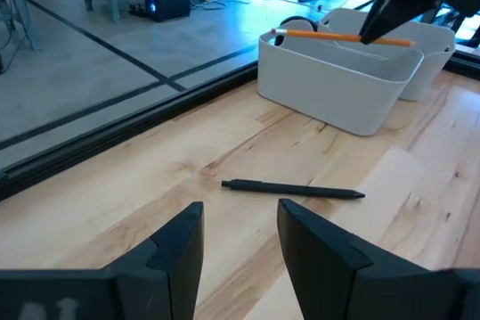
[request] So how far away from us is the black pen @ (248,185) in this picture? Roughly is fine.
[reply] 29 centimetres
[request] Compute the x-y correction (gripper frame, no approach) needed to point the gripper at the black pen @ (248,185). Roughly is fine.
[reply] right: 3 centimetres; down: 7 centimetres
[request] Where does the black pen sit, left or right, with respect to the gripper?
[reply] right
